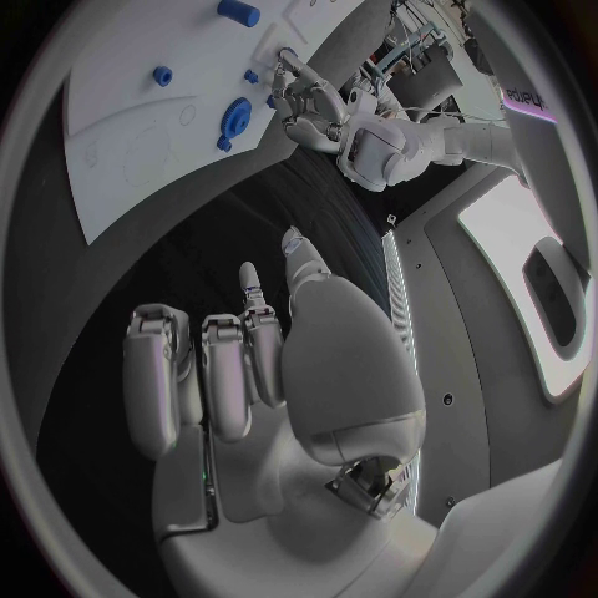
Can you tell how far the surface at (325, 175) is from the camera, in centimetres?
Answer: approx. 191.9cm
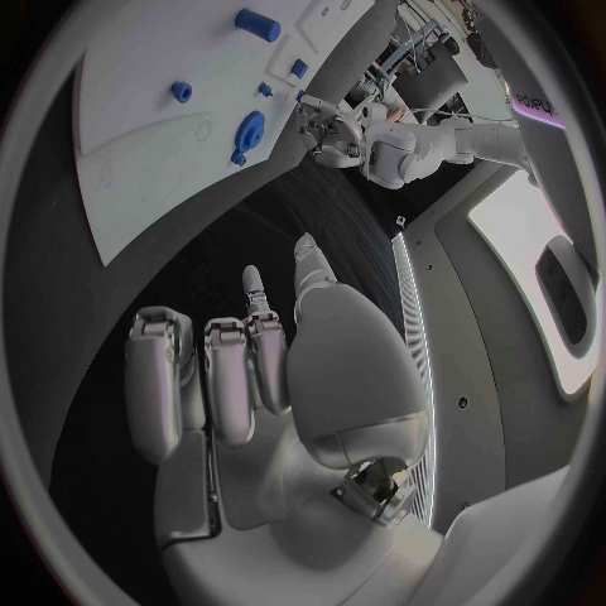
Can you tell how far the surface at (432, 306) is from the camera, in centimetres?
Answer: approx. 145.1cm
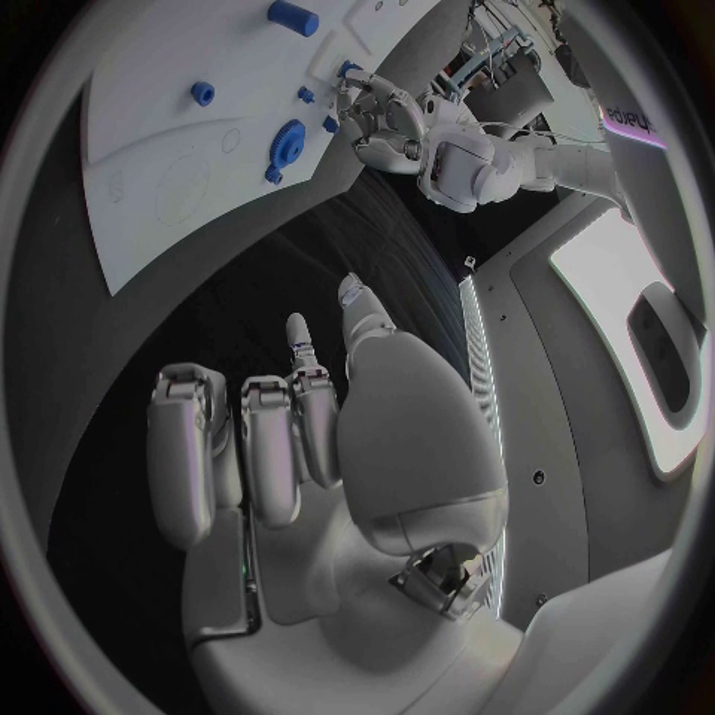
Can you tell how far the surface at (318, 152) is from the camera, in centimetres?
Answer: approx. 29.8cm
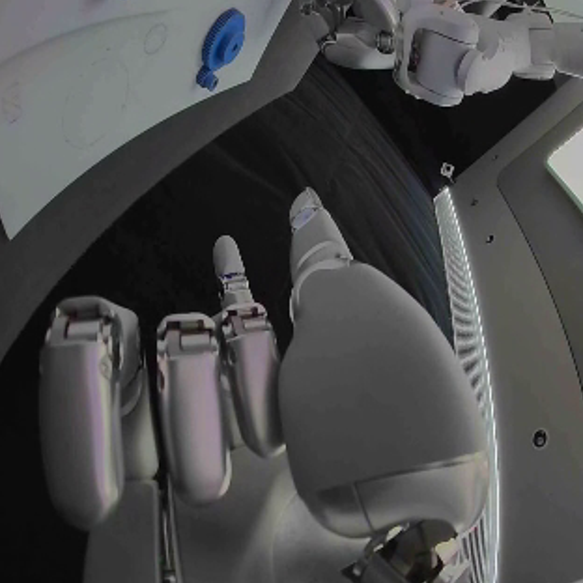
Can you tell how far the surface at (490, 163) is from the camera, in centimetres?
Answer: approx. 207.9cm
